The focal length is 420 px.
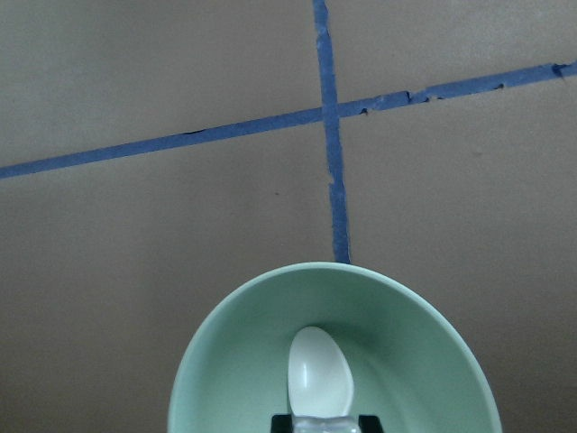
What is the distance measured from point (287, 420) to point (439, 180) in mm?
152

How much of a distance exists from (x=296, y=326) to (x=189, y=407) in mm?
65

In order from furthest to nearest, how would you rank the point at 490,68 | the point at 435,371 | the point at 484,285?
the point at 490,68 > the point at 484,285 > the point at 435,371

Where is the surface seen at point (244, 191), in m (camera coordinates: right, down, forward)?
(-0.029, -0.015, 0.268)

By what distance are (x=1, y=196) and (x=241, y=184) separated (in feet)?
0.676

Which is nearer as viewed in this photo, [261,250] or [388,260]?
[388,260]

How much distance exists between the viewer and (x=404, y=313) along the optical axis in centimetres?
18.4

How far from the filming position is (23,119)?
34.3cm

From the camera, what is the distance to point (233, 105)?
0.286 meters

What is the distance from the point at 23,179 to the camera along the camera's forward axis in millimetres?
326

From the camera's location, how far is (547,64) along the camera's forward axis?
23.2cm

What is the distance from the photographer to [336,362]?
0.719 ft

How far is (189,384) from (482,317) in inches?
5.84

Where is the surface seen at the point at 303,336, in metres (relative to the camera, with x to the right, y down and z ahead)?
(0.007, 0.065, 0.224)

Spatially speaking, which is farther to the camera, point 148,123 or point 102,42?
point 102,42

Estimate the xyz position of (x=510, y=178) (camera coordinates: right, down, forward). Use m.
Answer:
(0.119, -0.020, 0.224)

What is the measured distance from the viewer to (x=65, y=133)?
0.325m

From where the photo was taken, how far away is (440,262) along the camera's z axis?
224mm

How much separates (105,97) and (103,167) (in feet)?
0.189

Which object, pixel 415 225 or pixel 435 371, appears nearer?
pixel 435 371

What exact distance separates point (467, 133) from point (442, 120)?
0.053 ft

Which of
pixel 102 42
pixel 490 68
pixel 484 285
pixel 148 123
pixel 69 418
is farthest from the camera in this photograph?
pixel 102 42

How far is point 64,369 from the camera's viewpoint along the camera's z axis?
275 millimetres
